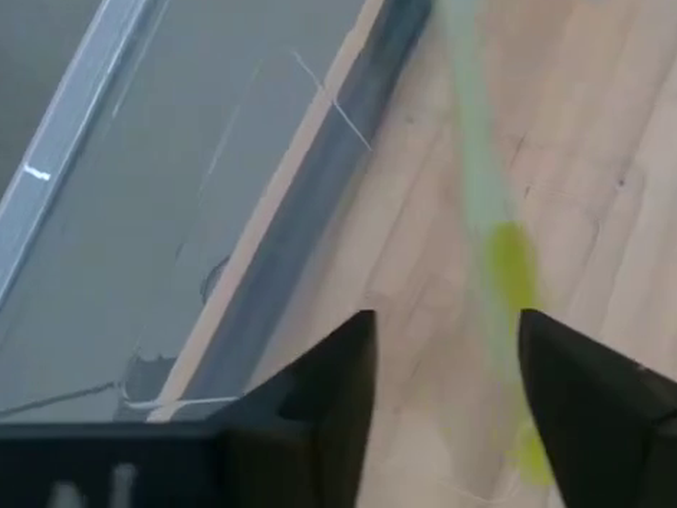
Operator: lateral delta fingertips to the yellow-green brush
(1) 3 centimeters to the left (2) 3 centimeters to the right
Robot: (2) 3 centimeters to the right
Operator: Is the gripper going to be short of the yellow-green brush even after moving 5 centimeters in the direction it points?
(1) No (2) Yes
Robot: (2) Yes
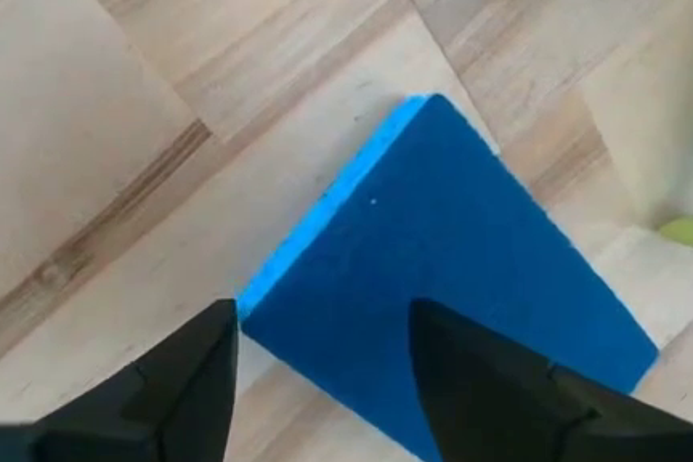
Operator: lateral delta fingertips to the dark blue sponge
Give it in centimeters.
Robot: 2 centimeters to the right.
